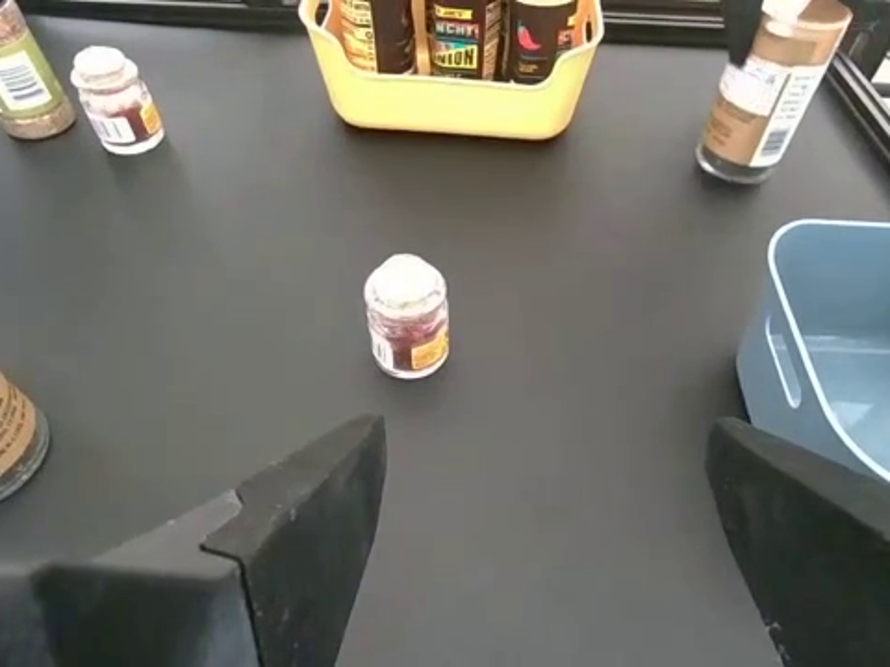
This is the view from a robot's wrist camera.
To open up space between the gripper and the jar at column 405, row 286, which way should the gripper move sideways?
a: right b: left
a: right

Which way do you shift the gripper sideways to widen the gap between it and the yellow bin at column 416, row 102?
a: left b: right
b: right

In terms of the image's left and right, which way does the jar at column 405, row 286 go to reach the blue bin at column 874, row 284?
a: right b: left
a: right

If the gripper moves 14 centimetres forward, will its fingertips undershoot the blue bin at column 874, row 284?
a: Yes b: No
a: Yes

Relative to the camera, is the jar at column 405, row 286 closer or farther than the yellow bin at column 416, row 102?
a: farther b: closer
b: closer

